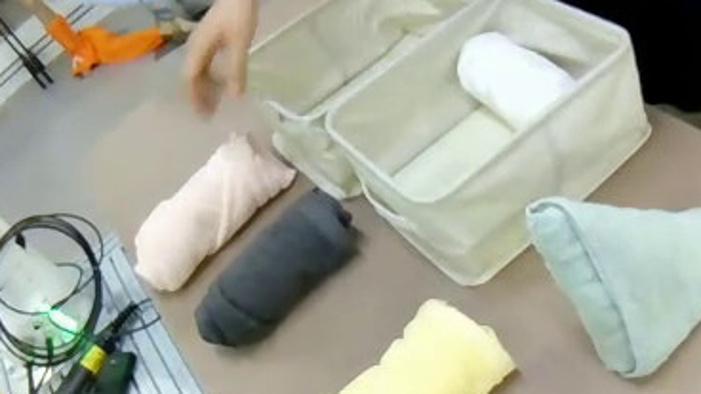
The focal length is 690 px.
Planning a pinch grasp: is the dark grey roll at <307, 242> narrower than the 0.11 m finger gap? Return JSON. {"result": true}
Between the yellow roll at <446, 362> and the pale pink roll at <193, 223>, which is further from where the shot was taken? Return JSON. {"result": "pale pink roll"}
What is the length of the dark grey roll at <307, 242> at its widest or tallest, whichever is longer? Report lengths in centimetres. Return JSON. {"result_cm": 21.2}
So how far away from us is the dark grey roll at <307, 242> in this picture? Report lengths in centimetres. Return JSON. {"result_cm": 75.0}
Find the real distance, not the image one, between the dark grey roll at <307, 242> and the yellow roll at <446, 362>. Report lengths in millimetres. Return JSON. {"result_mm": 236}
